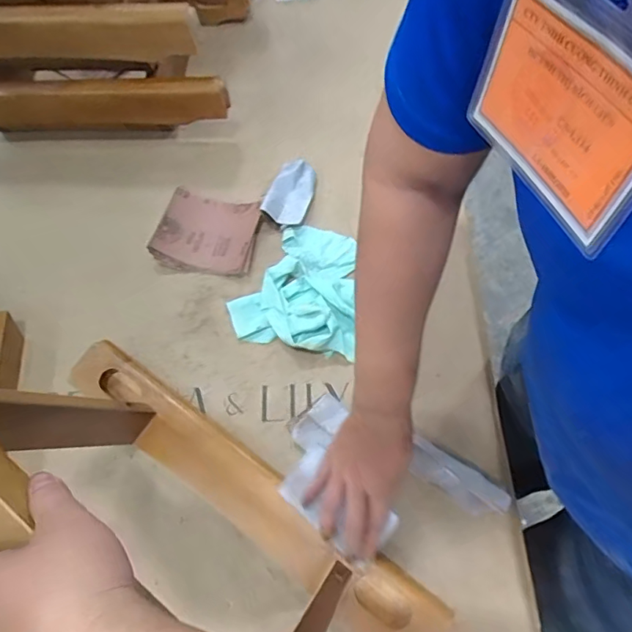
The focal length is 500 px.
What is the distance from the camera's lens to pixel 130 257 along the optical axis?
70.4 centimetres

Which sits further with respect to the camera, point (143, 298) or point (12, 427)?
point (143, 298)

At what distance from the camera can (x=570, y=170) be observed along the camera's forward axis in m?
0.198

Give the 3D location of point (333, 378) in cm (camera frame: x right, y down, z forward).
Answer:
(2.2, 7.7, 61.2)

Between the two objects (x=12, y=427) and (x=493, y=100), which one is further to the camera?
(x=12, y=427)

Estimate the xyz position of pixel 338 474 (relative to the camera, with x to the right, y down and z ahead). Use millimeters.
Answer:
(22, 153, 482)

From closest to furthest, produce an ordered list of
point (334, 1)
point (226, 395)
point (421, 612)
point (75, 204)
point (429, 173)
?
point (429, 173)
point (421, 612)
point (226, 395)
point (75, 204)
point (334, 1)

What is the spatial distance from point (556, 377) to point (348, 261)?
41.6 cm

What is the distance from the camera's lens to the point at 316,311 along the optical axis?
60.7cm

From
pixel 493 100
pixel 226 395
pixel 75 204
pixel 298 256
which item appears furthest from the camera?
pixel 75 204

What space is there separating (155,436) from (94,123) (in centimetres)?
51.5

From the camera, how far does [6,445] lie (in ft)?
1.263

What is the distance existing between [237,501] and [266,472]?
0.140ft

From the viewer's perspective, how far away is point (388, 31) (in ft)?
3.145

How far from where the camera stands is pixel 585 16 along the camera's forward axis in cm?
17.5

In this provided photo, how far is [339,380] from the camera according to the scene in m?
0.613

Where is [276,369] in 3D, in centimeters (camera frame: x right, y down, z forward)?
(-4.9, 6.7, 61.8)

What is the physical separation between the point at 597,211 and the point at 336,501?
14.83 inches

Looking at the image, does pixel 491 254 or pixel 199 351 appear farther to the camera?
pixel 491 254

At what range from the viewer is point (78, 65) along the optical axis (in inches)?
28.54

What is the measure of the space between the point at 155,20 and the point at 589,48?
0.611 m

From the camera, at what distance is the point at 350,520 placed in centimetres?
46.9

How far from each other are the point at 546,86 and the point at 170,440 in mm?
491
